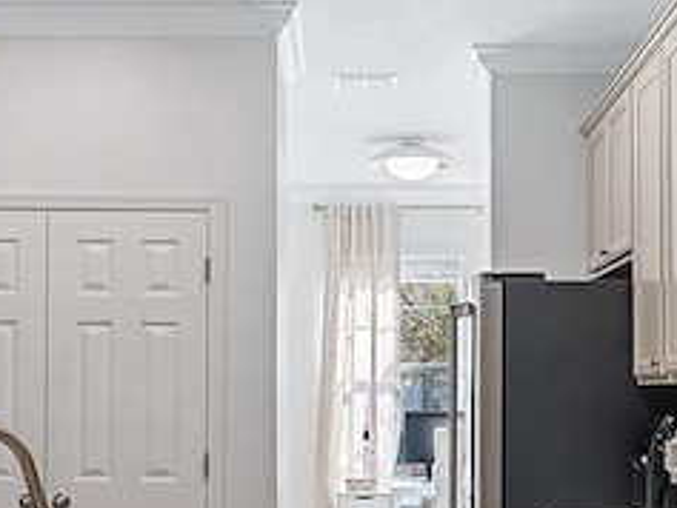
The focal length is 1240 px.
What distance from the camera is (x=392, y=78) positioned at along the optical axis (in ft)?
18.4

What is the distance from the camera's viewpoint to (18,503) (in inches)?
181

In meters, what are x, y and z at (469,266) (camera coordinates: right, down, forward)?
(0.89, 0.09, 8.36)

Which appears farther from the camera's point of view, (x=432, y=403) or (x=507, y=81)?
(x=432, y=403)

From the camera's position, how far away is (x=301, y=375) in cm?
827

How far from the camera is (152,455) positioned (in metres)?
4.65

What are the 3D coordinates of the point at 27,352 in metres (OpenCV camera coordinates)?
(-1.17, 0.38, 4.71)

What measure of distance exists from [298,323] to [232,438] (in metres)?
3.69

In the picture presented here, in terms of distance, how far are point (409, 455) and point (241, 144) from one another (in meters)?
4.12

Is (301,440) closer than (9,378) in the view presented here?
No

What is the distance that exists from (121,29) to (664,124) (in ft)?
6.80

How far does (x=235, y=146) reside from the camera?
4745 millimetres

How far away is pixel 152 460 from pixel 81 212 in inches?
38.5

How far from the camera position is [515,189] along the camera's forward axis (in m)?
5.16

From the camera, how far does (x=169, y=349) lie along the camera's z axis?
470 centimetres

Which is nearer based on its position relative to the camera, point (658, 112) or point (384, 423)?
point (658, 112)

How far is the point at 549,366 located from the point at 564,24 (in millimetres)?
1378

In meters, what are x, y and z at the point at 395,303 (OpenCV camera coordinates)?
(0.38, 0.33, 8.19)

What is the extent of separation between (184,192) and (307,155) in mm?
2659

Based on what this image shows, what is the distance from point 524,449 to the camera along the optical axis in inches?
166

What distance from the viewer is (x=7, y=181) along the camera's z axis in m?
4.77

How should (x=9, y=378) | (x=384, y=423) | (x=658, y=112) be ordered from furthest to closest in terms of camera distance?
1. (x=384, y=423)
2. (x=9, y=378)
3. (x=658, y=112)

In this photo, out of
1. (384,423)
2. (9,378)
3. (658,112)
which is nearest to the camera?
(658,112)
